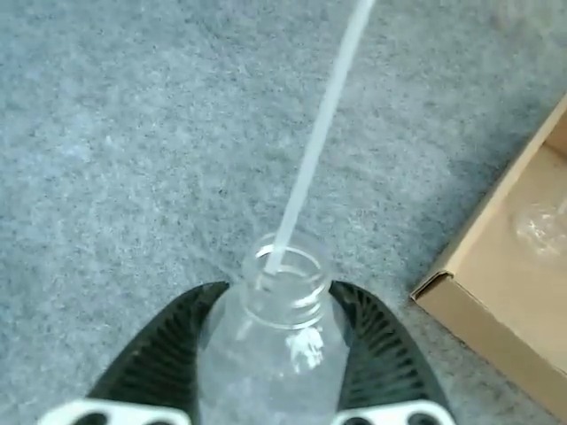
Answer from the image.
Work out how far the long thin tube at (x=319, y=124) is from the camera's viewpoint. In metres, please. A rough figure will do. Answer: Around 0.25 metres.
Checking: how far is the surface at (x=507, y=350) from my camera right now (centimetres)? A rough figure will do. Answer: Close to 17 centimetres.
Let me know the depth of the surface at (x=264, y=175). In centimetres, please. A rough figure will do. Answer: That's 23 centimetres.
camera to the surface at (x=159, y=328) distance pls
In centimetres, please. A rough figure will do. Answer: It's roughly 10 centimetres from the lens.
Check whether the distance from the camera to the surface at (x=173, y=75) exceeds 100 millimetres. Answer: Yes
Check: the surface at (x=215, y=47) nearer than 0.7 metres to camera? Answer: Yes
